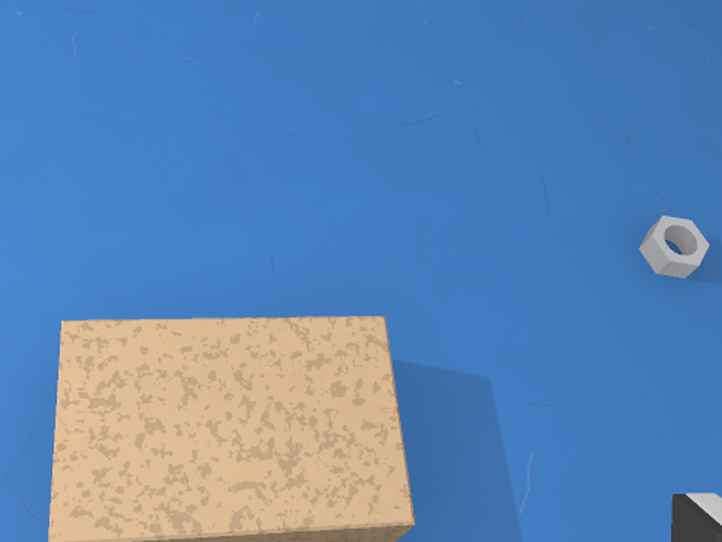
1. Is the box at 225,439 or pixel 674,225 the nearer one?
box at 225,439
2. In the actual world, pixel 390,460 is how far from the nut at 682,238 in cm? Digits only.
15.7
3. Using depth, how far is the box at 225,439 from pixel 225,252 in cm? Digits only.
8.0
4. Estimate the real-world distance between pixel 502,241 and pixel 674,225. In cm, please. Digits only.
6.4
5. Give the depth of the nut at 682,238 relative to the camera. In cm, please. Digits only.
33.2
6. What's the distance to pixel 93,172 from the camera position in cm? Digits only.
29.8
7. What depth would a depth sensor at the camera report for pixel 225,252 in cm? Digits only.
29.4
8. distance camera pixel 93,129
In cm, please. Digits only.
30.6
